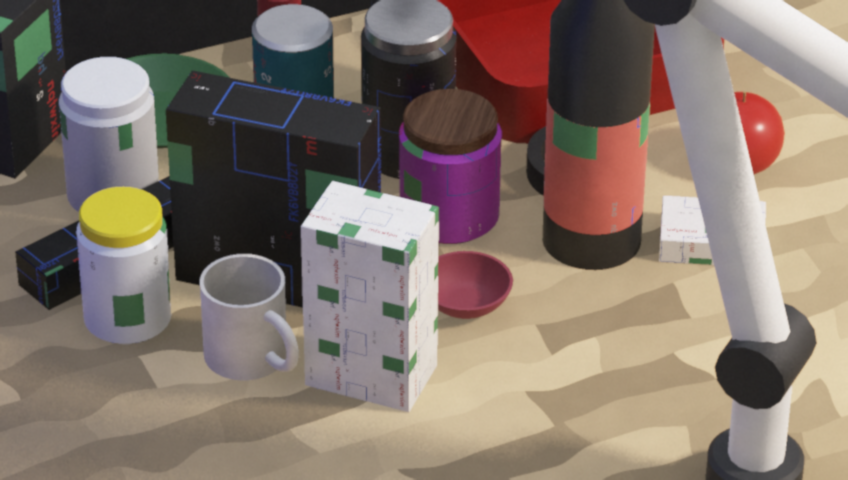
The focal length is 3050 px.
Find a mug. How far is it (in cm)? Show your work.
Position in the image: (246, 318)
Edges: (240, 254), (254, 379)
Size in pixels = sqrt((254 - 240)**2 + (379 - 254)**2) = 126 px
Physical size ~ 10.6 cm
Depth = focal length * physical size / size in pixels = 3050 * 10.6 / 126 = 256.6 cm
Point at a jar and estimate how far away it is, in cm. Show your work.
Position in the image: (123, 265)
Edges: (118, 187), (128, 343)
Size in pixels = sqrt((128 - 118)**2 + (343 - 187)**2) = 156 px
Physical size ~ 13.4 cm
Depth = focal length * physical size / size in pixels = 3050 * 13.4 / 156 = 262.0 cm
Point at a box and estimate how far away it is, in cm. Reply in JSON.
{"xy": [259, 169], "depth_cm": 255.4}
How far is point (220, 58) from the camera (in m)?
2.927
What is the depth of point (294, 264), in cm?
260.5
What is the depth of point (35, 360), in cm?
257.7
